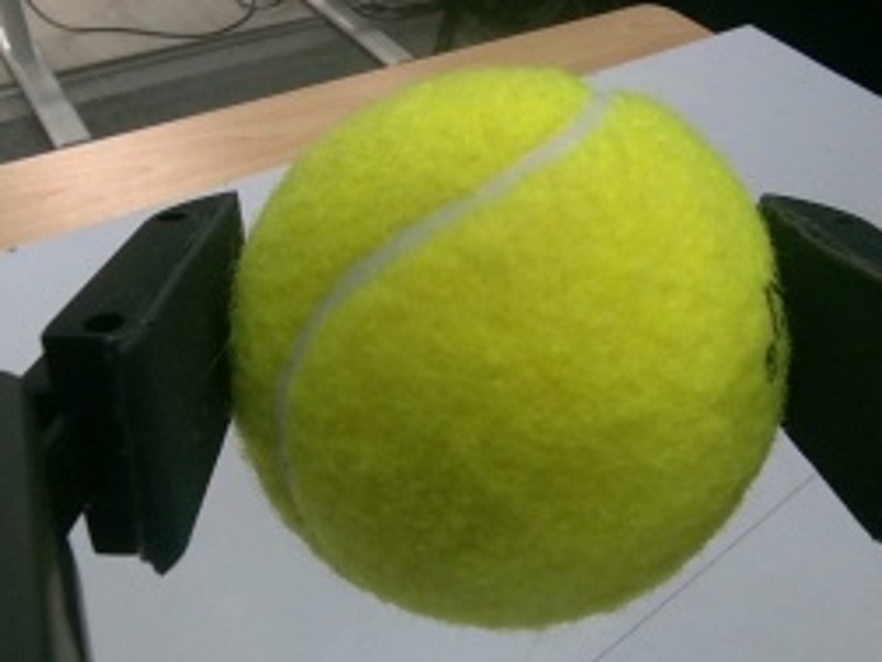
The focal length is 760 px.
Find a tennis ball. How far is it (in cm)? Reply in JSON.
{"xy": [512, 348], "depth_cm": 7.5}
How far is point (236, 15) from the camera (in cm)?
193.9
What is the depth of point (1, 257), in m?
0.35
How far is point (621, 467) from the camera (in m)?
0.08
